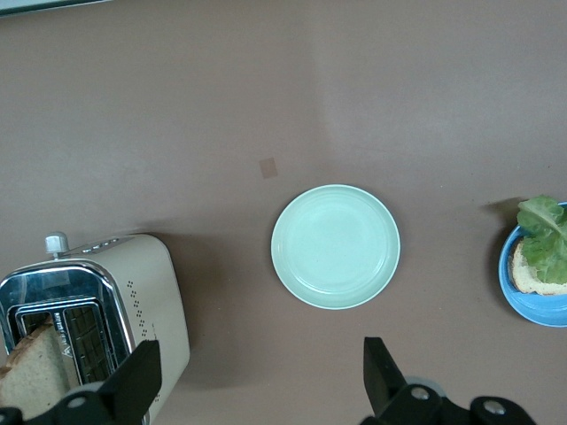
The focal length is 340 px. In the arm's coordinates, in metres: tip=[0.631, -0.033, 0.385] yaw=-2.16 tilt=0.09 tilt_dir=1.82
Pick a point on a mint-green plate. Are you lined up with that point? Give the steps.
Mint-green plate: at (335, 238)
Spot straight below the gripper: (294, 218)
Offset right in the image ≈ 0.064 m
Offset up in the image ≈ -0.034 m
Image right, in the arm's axes = (cos(yaw), sin(yaw)) = (cos(-2.16), sin(-2.16)) = (-0.556, -0.831)
Image up, in the arm's axes = (-sin(yaw), cos(yaw)) = (0.831, -0.556)
Move = offset right × image right + offset up × image up = 0.064 × (-0.556, -0.831) + (-0.034) × (0.831, -0.556) = (-0.064, -0.034) m
Target = tip + move = (0.631, -0.033) + (-0.064, -0.034) = (0.567, -0.067) m
Length of the move = √((-0.064)² + (-0.034)²) = 0.072 m
Lined up (within 0.02 m)? 0.072 ≥ 0.02, so no
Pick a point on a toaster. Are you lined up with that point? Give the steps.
Toaster: at (107, 292)
Spot straight below the gripper: (294, 218)
Offset right in the image ≈ -0.210 m
Offset up in the image ≈ -0.058 m
Image right, in the arm's axes = (cos(yaw), sin(yaw)) = (cos(-2.16), sin(-2.16)) = (-0.556, -0.831)
Image up, in the arm's axes = (-sin(yaw), cos(yaw)) = (0.831, -0.556)
Move = offset right × image right + offset up × image up = -0.210 × (-0.556, -0.831) + (-0.058) × (0.831, -0.556) = (0.069, 0.207) m
Target = tip + move = (0.631, -0.033) + (0.069, 0.207) = (0.700, 0.174) m
Length of the move = √(0.069² + 0.207²) = 0.218 m
Lined up (within 0.02 m)? 0.218 ≥ 0.02, so no
